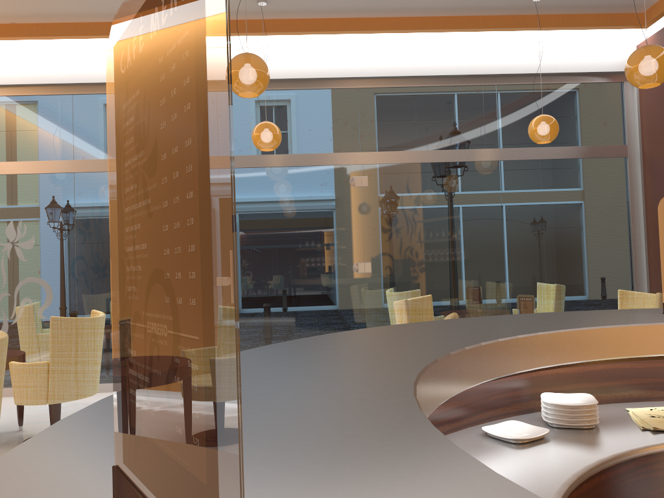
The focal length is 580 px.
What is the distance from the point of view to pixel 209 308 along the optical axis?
1.01 feet

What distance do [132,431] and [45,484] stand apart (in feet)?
0.64

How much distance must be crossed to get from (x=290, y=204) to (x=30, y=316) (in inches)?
126

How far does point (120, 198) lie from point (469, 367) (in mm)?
1096

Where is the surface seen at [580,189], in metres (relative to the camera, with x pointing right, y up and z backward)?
(2.93, 0.71, -6.79)

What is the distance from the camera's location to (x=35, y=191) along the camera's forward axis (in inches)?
257

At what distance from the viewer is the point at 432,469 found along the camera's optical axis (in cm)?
56

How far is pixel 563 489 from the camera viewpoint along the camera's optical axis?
1207 millimetres

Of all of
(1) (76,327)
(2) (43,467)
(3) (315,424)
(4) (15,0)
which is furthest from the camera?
(4) (15,0)

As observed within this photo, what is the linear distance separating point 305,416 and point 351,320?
5.88 meters

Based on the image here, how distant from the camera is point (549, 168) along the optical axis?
678 centimetres

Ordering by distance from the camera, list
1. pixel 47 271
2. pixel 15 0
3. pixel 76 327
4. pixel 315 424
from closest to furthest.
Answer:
pixel 315 424, pixel 76 327, pixel 15 0, pixel 47 271

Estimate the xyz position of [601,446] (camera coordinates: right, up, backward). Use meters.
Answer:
(0.69, -0.51, -1.47)

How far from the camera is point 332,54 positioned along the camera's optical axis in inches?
261

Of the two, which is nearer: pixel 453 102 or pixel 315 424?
pixel 315 424

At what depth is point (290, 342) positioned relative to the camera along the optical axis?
62.4 inches

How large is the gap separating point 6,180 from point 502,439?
6.60 m

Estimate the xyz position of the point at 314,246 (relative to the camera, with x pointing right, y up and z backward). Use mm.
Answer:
(-206, 34, -6634)

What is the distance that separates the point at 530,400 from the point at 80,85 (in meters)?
6.36

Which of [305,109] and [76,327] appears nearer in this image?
[76,327]

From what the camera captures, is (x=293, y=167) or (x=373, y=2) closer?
(x=373, y=2)

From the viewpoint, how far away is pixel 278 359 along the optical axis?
1.29 metres

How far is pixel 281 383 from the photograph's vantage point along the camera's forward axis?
1.02 meters
